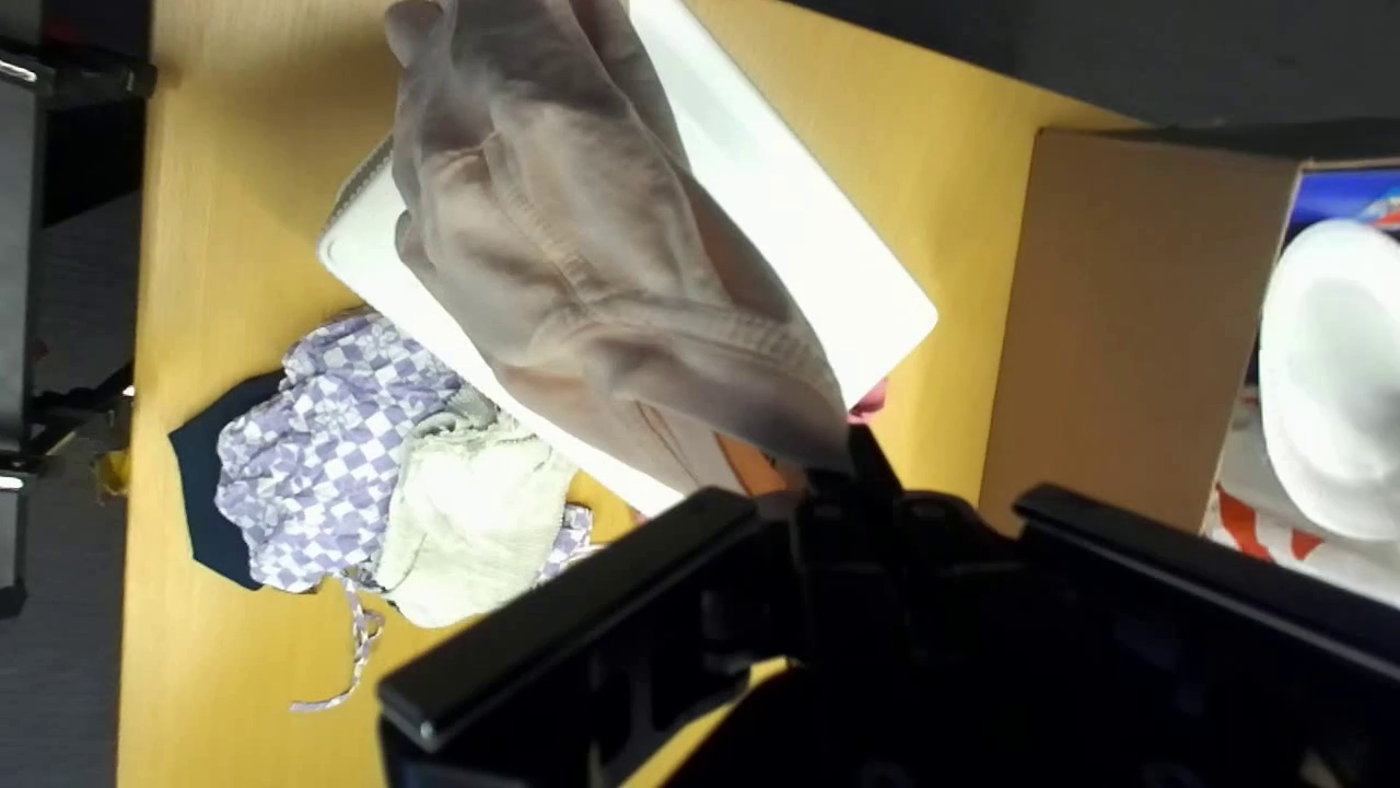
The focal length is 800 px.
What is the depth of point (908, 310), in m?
0.584
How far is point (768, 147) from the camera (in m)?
0.516
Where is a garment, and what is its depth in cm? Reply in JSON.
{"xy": [308, 450], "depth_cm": 59.3}
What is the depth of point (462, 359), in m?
0.527
